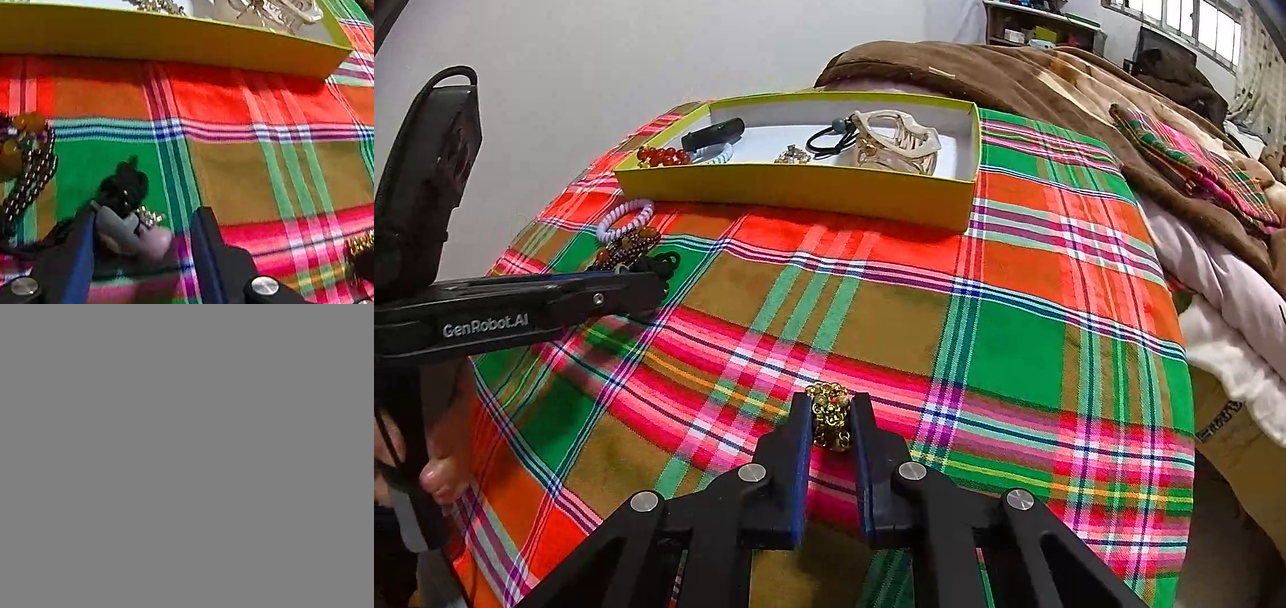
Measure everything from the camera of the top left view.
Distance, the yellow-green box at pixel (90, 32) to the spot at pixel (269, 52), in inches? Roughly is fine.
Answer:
4 in.
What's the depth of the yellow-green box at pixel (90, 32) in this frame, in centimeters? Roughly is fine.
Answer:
15 cm.
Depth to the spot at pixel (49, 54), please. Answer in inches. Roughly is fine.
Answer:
6 in.
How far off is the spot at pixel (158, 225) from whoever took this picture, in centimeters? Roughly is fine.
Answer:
13 cm.
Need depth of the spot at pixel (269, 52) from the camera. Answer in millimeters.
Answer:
195 mm.
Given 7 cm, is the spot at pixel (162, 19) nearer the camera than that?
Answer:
No.
